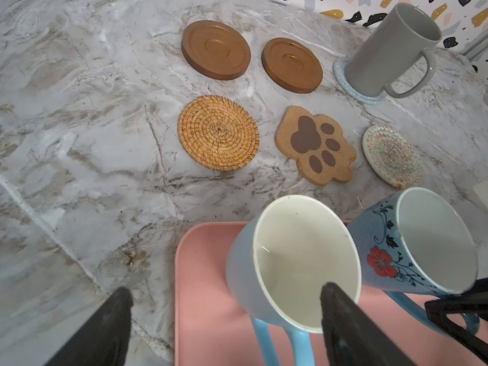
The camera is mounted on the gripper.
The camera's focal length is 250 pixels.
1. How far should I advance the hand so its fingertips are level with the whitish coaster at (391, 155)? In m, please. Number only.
0.288
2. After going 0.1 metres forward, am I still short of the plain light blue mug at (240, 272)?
No.
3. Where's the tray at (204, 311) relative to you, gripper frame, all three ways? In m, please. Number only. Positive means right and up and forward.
[-0.019, -0.136, +0.084]
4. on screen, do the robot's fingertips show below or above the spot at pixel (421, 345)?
Above.
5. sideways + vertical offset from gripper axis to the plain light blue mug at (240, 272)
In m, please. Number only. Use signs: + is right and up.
[+0.011, -0.067]
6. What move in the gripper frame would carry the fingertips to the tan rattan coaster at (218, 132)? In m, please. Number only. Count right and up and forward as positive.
[-0.008, -0.035, +0.237]
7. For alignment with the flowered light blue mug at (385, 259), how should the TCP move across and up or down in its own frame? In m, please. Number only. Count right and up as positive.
[+0.127, -0.073]
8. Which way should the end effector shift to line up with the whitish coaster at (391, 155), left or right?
right
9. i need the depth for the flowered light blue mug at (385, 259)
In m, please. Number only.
0.202
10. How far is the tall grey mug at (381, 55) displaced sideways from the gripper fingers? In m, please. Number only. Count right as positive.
+0.241
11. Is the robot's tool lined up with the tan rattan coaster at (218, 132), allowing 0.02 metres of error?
No.
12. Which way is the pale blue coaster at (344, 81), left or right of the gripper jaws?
right
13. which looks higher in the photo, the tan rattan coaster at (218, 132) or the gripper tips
The tan rattan coaster at (218, 132).
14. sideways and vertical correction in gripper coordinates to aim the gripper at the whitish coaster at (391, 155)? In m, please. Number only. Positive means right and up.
[+0.257, -0.092]
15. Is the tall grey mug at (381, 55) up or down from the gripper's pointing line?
up
